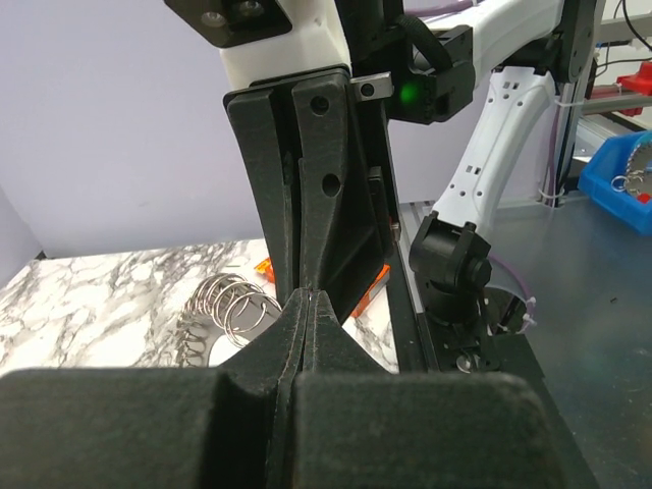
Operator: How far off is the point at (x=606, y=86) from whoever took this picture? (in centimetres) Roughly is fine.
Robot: Close to 118 cm.
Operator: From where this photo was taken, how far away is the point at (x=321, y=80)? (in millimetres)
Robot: It's 163 mm away.
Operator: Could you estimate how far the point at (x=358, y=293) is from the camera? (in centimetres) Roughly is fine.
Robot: I'd estimate 20 cm.
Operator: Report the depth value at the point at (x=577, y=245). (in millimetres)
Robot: About 633 mm from the camera.
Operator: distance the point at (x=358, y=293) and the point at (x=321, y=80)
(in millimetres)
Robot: My estimate is 100 mm.
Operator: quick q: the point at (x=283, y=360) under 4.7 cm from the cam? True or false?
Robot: false
